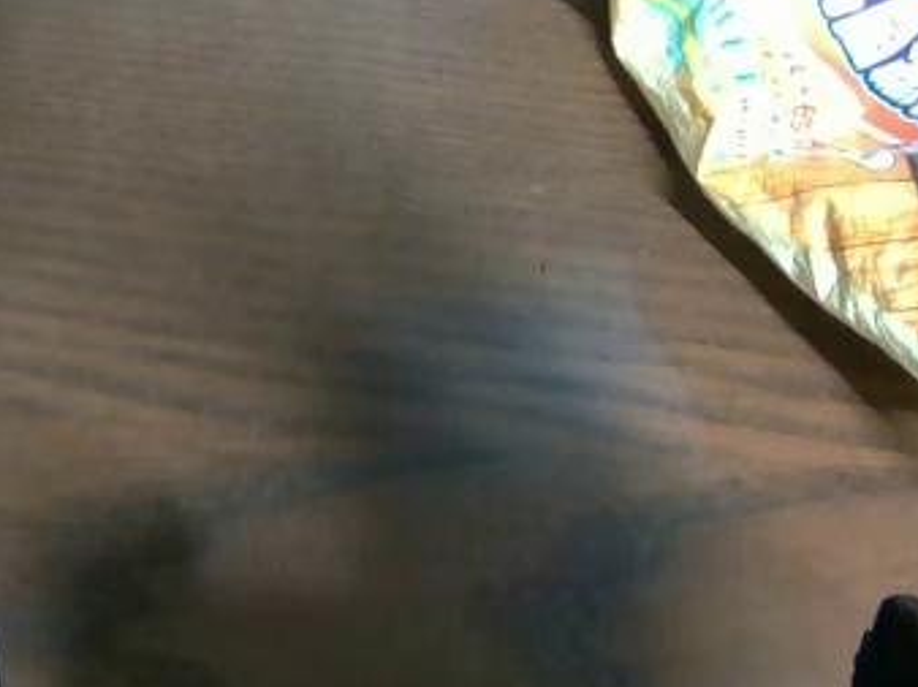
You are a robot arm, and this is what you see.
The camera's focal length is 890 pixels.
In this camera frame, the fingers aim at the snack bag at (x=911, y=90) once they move up.
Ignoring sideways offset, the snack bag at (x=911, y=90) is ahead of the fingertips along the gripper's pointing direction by 5.1 inches.
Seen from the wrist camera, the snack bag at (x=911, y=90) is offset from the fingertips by 4.3 inches to the right.
